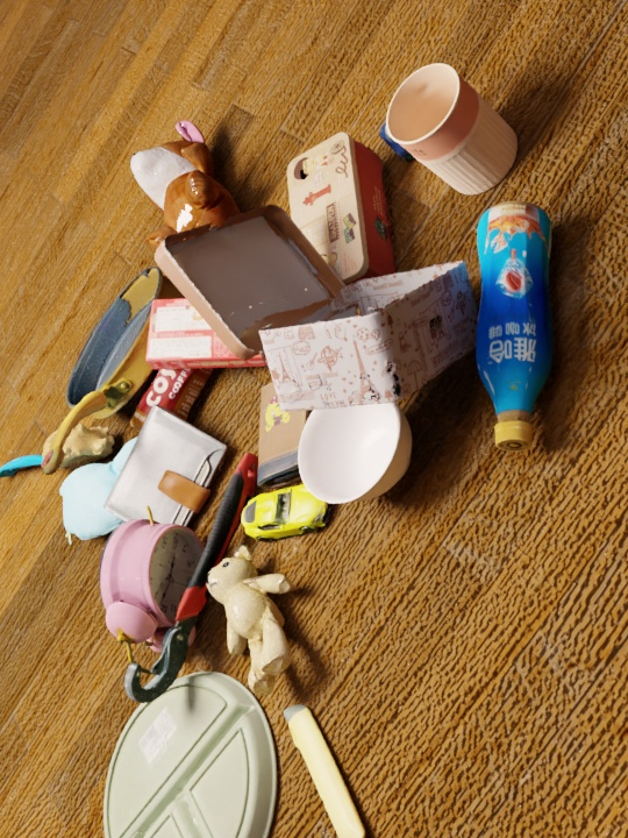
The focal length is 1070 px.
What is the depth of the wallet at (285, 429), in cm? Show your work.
Edges: (271, 383), (267, 488)
Actual span across the view ≈ 10.6 cm
Span in the image = √((271 − 267)² + (488 − 383)²) = 105 px
Depth = focal length × actual span ÷ span in the image = 1070 × 10.6 ÷ 105 = 108.0 cm
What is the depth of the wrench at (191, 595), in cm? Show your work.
Edges: (255, 467), (131, 699)
Actual span across the view ≈ 26.2 cm
Span in the image = √((255 − 131)² + (699 − 467)²) = 263 px
Depth = focal length × actual span ÷ span in the image = 1070 × 26.2 ÷ 263 = 106.6 cm
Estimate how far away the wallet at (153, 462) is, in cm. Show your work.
Edges: (182, 420), (128, 521)
Actual span across the view ≈ 12.5 cm
Span in the image = √((182 − 128)² + (521 − 420)²) = 115 px
Depth = focal length × actual span ÷ span in the image = 1070 × 12.5 ÷ 115 = 116.3 cm
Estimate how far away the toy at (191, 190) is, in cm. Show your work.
Edges: (175, 125), (224, 222)
Actual span across the view ≈ 13.3 cm
Span in the image = √((224 − 175)² + (222 − 125)²) = 109 px
Depth = focal length × actual span ÷ span in the image = 1070 × 13.3 ÷ 109 = 130.6 cm
